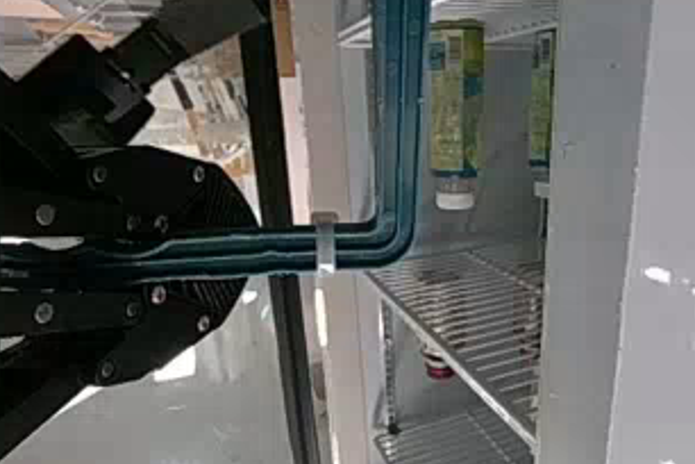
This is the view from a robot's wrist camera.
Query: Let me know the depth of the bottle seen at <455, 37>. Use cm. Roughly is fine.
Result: About 46 centimeters
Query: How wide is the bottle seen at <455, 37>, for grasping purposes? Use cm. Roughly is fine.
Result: About 5 centimeters
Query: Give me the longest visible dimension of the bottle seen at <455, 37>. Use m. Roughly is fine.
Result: About 0.18 meters
